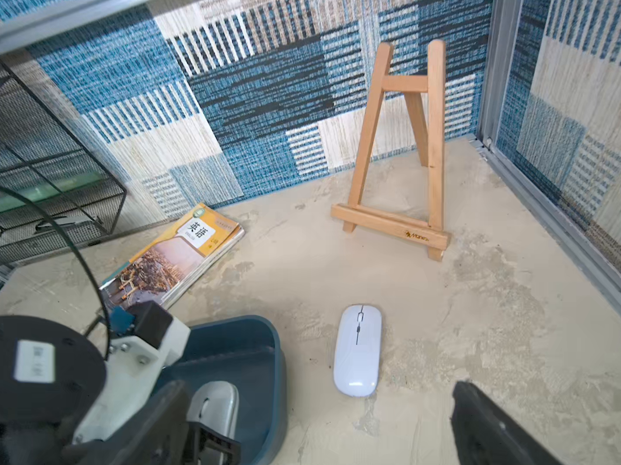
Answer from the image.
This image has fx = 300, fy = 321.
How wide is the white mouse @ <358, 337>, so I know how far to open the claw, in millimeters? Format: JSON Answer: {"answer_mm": 56}
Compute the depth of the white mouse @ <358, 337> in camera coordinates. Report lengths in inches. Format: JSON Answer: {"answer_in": 15.1}
